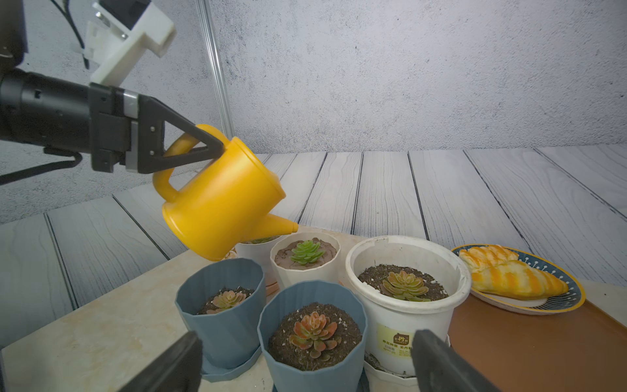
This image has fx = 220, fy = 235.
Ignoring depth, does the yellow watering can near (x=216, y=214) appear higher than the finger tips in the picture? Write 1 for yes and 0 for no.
1.
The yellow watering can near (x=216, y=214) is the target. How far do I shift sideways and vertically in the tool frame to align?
It's 10.5 cm left and 2.7 cm down in the gripper's frame.
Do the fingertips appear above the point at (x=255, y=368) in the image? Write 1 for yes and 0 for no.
1.
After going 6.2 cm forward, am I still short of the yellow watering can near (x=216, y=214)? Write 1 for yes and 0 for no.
1
